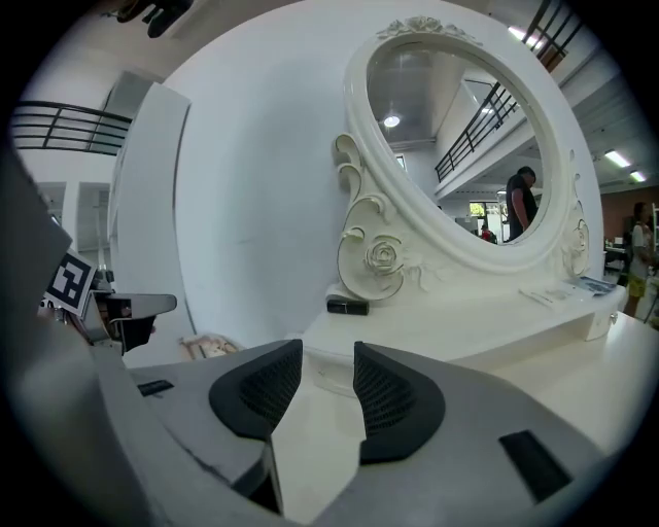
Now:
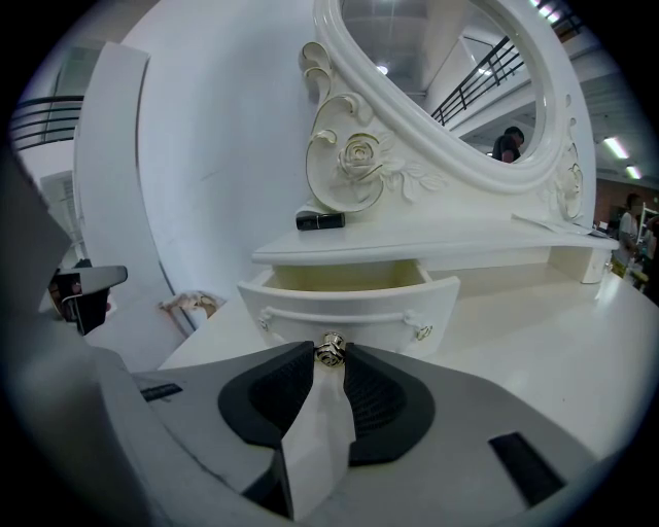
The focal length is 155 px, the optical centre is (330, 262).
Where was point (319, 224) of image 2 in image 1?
[347, 310]
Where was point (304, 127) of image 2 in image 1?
[334, 213]
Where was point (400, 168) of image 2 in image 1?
[418, 263]
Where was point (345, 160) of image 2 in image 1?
[371, 258]
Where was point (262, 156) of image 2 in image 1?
[296, 236]
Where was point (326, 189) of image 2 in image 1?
[354, 278]
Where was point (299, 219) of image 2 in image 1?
[329, 303]
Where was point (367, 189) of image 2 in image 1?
[389, 281]
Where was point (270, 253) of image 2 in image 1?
[312, 347]
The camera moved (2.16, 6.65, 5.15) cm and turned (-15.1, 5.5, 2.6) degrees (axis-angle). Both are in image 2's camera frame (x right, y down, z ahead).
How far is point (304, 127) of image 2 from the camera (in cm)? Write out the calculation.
Same point in image 1: (334, 213)
Lens distortion: too large to triangulate
Depth ≈ 22.4 cm
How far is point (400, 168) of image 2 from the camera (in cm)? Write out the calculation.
Same point in image 1: (418, 263)
Lens distortion: too large to triangulate
Depth ≈ 19.2 cm
